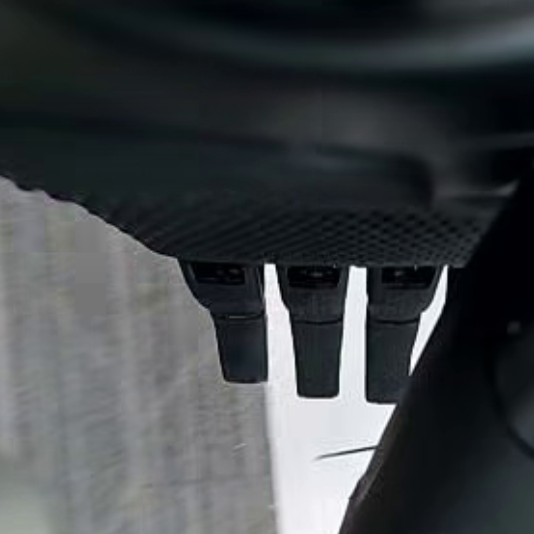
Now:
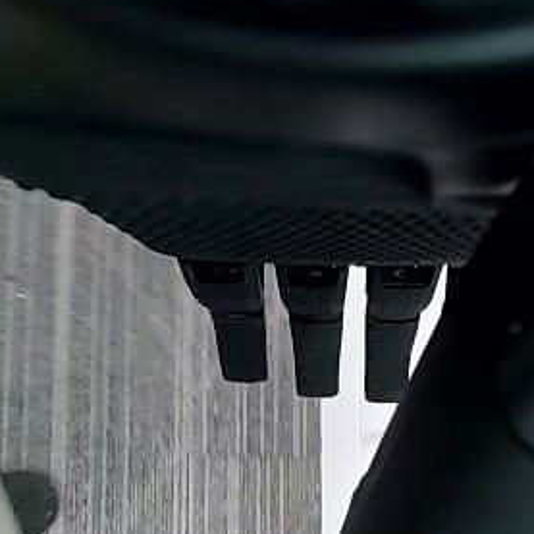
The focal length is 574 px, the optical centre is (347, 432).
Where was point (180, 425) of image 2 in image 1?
[133, 459]
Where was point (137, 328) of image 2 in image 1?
[80, 367]
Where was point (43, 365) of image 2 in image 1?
out of view
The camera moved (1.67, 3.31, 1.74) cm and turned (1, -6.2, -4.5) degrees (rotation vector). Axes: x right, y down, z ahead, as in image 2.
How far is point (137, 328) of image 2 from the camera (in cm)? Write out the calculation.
Same point in image 1: (80, 367)
Lens distortion: small
Without the rotation = (80, 367) rotated by (-1, 6.2, 4.5) degrees = (158, 362)
Parallax in y = 362 − 328 = 34 px
Pixels from centre = 362 − 432 = -70 px
Depth = (focal length × move down − pixels from centre × move ahead) ÷ parallax = (574 × 3.31 − (-70) × 1.74) ÷ 34 = (1899.94 − (-121.8)) ÷ 34 = 2021.74 ÷ 34 = 59.5 cm
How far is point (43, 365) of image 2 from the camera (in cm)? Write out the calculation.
Same point in image 1: out of view, so can't triangulate
Depth ≈ 55.6 cm
